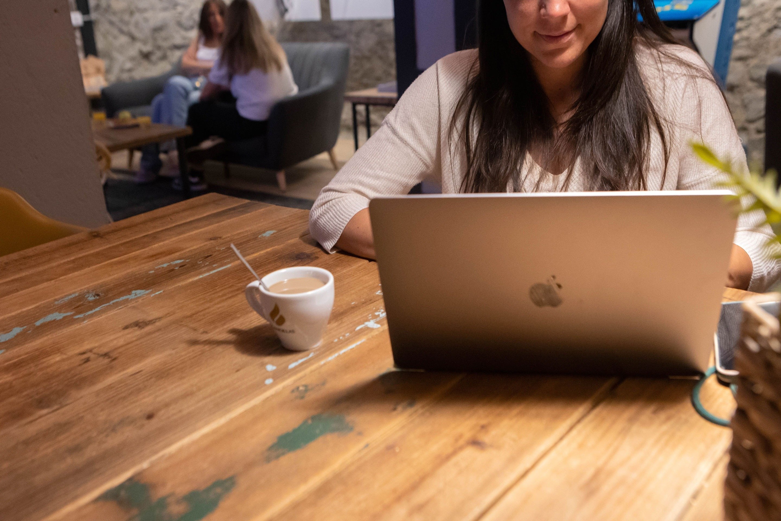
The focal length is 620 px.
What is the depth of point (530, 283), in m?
0.575
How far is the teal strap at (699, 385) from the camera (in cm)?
59.3
